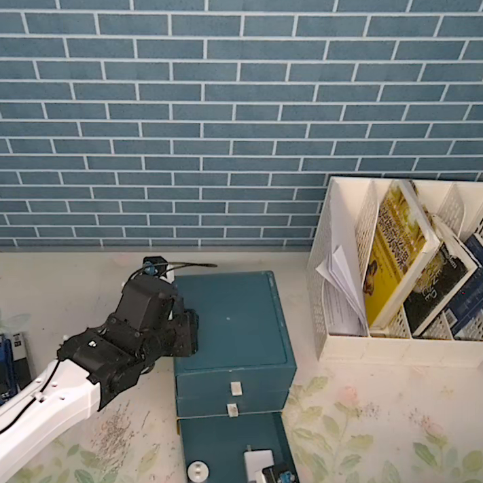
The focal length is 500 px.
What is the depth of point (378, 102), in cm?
97.9
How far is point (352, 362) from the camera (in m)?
1.02
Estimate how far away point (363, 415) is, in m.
0.96
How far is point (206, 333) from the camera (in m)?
0.81
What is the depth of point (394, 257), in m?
0.98
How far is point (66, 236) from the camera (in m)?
1.25
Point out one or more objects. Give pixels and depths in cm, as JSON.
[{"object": "black stapler", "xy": [18, 339], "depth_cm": 102.7}, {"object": "white plastic file organizer", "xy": [402, 271], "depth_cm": 94.5}, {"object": "yellow book", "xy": [407, 238], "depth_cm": 93.4}, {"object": "blue stapler", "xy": [3, 350], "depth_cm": 102.0}, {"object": "white paper stack", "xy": [333, 266], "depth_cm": 85.4}, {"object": "black Moon and Sixpence book", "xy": [441, 279], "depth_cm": 97.5}]
